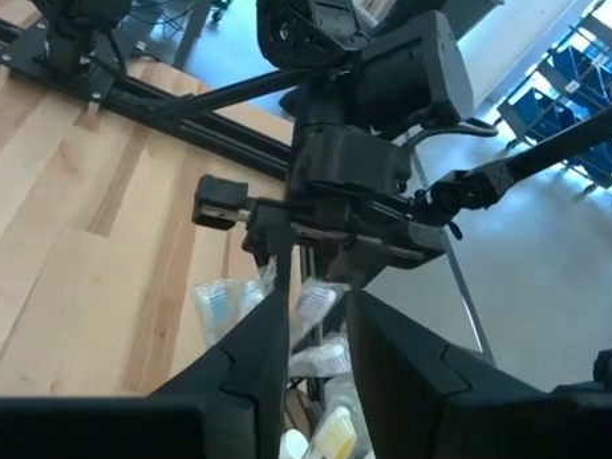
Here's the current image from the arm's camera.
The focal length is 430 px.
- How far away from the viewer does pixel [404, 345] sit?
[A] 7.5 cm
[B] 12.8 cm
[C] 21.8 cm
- A
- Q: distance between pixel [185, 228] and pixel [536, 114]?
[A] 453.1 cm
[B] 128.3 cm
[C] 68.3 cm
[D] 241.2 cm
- A
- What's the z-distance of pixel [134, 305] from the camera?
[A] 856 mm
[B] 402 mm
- B
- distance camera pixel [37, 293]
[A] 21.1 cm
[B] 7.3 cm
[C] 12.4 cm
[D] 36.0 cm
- D
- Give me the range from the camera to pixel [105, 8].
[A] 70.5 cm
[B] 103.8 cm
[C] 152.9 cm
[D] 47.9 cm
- D
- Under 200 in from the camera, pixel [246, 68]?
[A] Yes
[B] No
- A
